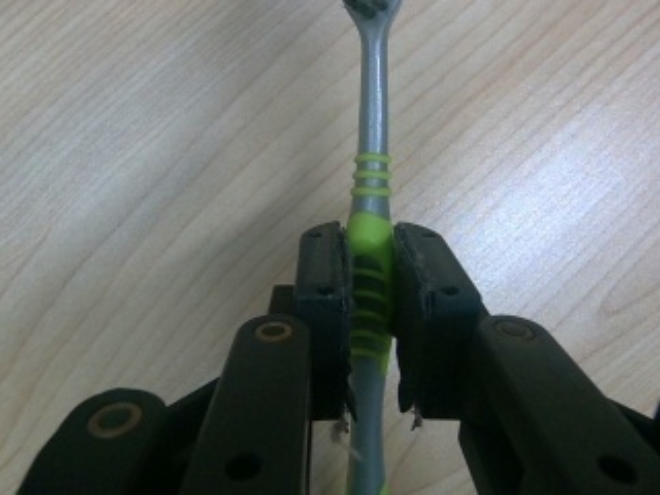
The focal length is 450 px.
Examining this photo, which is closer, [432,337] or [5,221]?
[432,337]

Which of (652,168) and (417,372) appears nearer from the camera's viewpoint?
(417,372)

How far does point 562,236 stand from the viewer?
0.460 feet

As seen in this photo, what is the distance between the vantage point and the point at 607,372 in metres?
0.14

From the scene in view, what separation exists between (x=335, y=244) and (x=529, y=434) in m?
0.05

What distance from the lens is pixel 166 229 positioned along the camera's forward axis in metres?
0.14

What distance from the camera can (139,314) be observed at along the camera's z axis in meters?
0.14

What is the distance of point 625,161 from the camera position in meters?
0.14

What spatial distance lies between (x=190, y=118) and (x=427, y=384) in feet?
0.33

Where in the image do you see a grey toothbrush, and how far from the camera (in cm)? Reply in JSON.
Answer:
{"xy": [370, 124], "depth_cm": 9.1}

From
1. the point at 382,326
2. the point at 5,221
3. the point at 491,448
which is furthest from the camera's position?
the point at 5,221

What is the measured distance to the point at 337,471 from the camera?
13.7cm

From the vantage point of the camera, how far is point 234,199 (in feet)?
0.45

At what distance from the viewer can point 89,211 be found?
0.439 feet

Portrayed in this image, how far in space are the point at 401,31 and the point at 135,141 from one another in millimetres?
87

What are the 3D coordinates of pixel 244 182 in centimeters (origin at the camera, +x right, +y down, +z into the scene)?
(-2.6, -2.0, 13.6)

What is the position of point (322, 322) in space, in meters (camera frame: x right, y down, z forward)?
(-0.001, 0.013, 0.078)

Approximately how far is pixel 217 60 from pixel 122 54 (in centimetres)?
2.8
